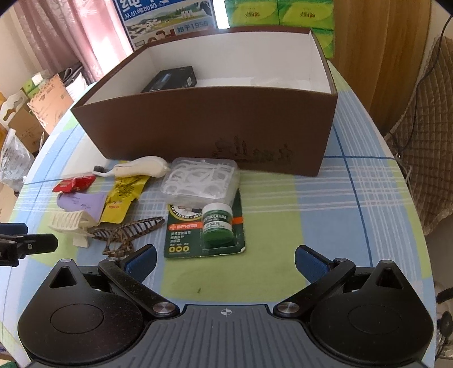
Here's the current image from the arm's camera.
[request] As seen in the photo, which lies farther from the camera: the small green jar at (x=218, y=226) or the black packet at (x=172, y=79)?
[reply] That would be the black packet.
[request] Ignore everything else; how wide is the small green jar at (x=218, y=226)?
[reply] About 3 centimetres, judging by the image.
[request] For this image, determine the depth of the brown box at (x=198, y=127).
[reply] Maybe 22 centimetres.
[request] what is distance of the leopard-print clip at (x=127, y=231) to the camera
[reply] That's 24 centimetres.
